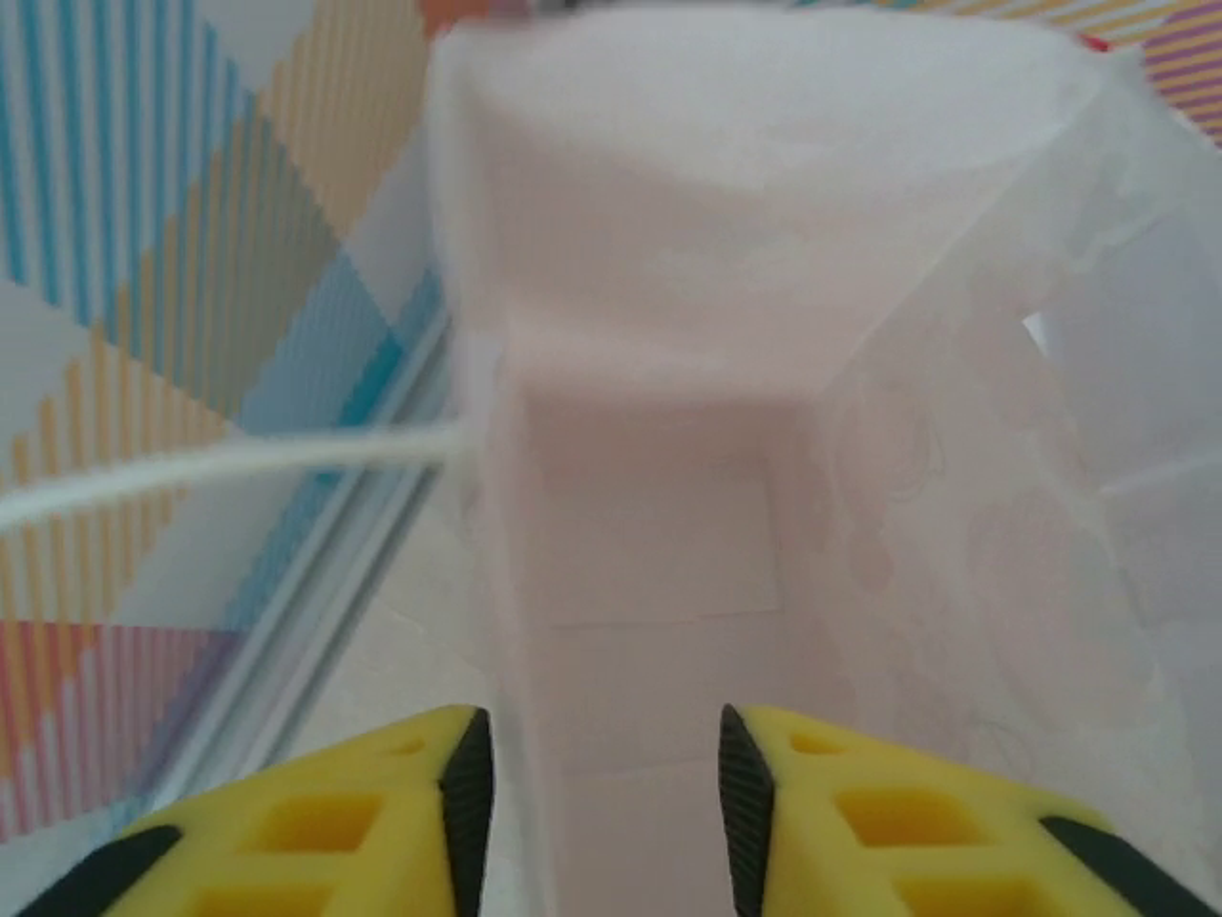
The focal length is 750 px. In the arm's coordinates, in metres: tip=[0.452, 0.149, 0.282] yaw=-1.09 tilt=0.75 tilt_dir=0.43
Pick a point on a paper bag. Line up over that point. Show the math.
Paper bag: pixel (715, 495)
Spot straight below the gripper: (578, 705)
Gap right in the picture ≈ 0.067 m
Gap up in the picture ≈ 0.097 m
Picture right, in the arm's axes = (cos(yaw), sin(yaw)) = (cos(-1.09), sin(-1.09)) = (0.462, -0.887)
Picture up, in the arm's axes = (-sin(yaw), cos(yaw)) = (0.887, 0.462)
Move = gap right × picture right + gap up × picture up = 0.067 × (0.462, -0.887) + 0.097 × (0.887, 0.462) = (0.117, -0.015) m
Goal = tip + move = (0.452, 0.149) + (0.117, -0.015) = (0.569, 0.134) m
Length of the move = √(0.117² + (-0.015)²) = 0.118 m
Lined up already (within 0.02 m)? 0.118 ≥ 0.02, so no
